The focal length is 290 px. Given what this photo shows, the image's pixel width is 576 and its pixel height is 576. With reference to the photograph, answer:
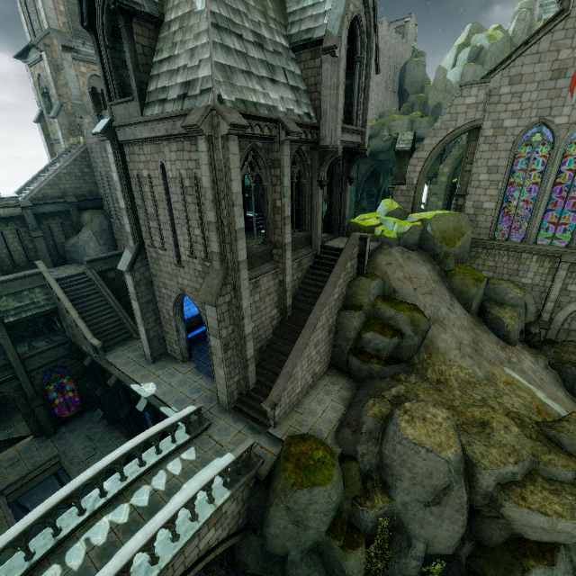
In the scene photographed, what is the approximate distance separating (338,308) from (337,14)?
13468mm

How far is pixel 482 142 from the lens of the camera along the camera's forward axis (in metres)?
17.9

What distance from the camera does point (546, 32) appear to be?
14875mm

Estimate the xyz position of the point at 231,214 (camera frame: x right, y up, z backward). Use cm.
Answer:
(-210, 274, -1077)

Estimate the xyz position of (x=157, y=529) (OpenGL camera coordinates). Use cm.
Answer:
(-352, -655, -780)

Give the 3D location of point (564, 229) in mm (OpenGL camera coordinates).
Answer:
(39098, 8328, -40688)

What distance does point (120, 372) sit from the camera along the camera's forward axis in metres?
16.9

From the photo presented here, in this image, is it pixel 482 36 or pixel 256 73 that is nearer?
pixel 256 73

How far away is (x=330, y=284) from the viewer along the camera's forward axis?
48.5ft

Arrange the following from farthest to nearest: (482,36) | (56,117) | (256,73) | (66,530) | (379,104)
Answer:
(379,104), (482,36), (56,117), (256,73), (66,530)

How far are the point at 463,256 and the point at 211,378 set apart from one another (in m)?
17.5

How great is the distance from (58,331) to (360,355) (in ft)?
74.0

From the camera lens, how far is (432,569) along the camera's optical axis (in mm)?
11578

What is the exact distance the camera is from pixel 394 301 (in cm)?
1586

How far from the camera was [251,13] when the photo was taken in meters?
12.0

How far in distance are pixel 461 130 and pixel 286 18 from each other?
12.2 meters

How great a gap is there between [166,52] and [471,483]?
19.5 metres

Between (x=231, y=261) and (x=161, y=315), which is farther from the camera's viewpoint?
(x=161, y=315)

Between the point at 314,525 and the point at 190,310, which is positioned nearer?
the point at 314,525

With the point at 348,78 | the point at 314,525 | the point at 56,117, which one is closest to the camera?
the point at 314,525

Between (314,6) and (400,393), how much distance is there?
1834 centimetres

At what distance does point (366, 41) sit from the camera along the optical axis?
15125mm

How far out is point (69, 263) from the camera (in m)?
23.0
